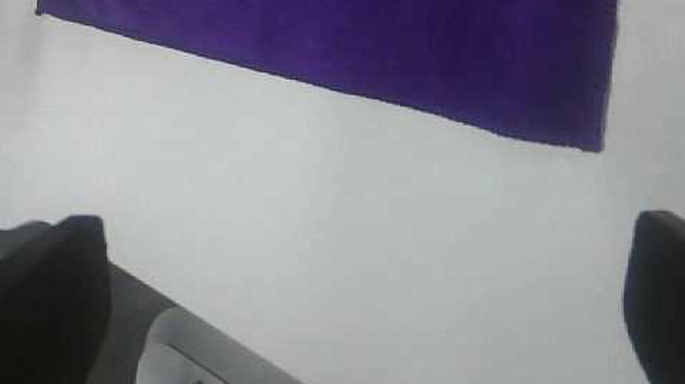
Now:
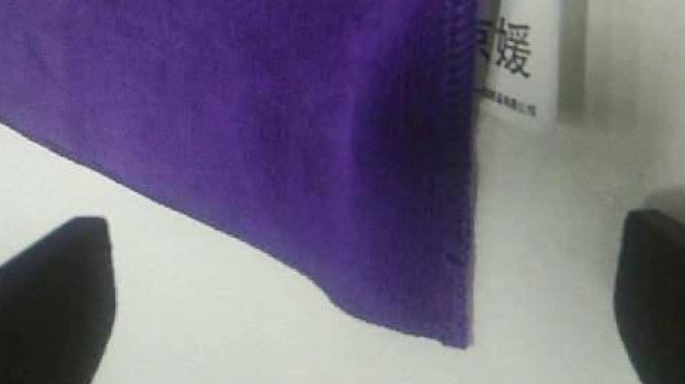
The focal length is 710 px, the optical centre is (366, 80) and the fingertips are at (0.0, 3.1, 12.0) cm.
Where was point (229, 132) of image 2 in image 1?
[418, 25]
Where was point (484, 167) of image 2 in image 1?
[624, 24]
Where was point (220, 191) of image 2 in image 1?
[401, 70]
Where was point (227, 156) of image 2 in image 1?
[413, 43]
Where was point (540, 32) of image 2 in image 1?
out of view
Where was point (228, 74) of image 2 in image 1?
out of view
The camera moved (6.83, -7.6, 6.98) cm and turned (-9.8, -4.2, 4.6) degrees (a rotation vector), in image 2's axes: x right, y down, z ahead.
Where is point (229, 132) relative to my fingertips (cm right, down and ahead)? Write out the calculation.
Match in image 1: (418, 25)
Lens distortion: small
Corrected for the turn = (418, 25) rotated by (9.8, 4.2, -4.6) degrees = (463, -107)
Disparity in y = -107 - 132 = -239 px
Pixels from centre = -107 - 80 = -187 px
Depth = (focal length · move down - pixels from centre · move ahead) / disparity = (710 · (-7.6) - (-187) · 6.98) / (-239) = (-5396 - (-1305.26)) / (-239) = -4090.74 / (-239) = 17.1 cm
Right of the camera = (x - centre x) · depth / focal length = (229 - 366) · 17.1 / 710 = -3.3 cm
Down from the camera = (y - centre y) · depth / focal length = (132 - 80) · 17.1 / 710 = 1.3 cm
From the fingertips = (right, down, depth) - fingertips = (-3.3, 1.3, 17.1) - (0.0, 3.1, 12.0) = (-3.3, -1.8, 5.1) cm
Between the fingers? no
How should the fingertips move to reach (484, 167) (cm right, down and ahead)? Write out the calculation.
Match in image 1: (624, 24)
Lens distortion: small
Corrected for the turn = (624, 24) rotated by (9.8, 4.2, -4.6) degrees = (683, -129)
Disparity in y = -129 - 167 = -296 px
Pixels from centre = -129 - 80 = -209 px
Depth = (focal length · move down - pixels from centre · move ahead) / disparity = (710 · (-7.6) - (-209) · 6.98) / (-296) = (-5396 - (-1458.82)) / (-296) = -3937.18 / (-296) = 13.3 cm
Right of the camera = (x - centre x) · depth / focal length = (484 - 366) · 13.3 / 710 = 2.2 cm
Down from the camera = (y - centre y) · depth / focal length = (167 - 80) · 13.3 / 710 = 1.6 cm
From the fingertips = (right, down, depth) - fingertips = (2.2, 1.6, 13.3) - (0.0, 3.1, 12.0) = (2.2, -1.5, 1.3) cm
Between the fingers? no
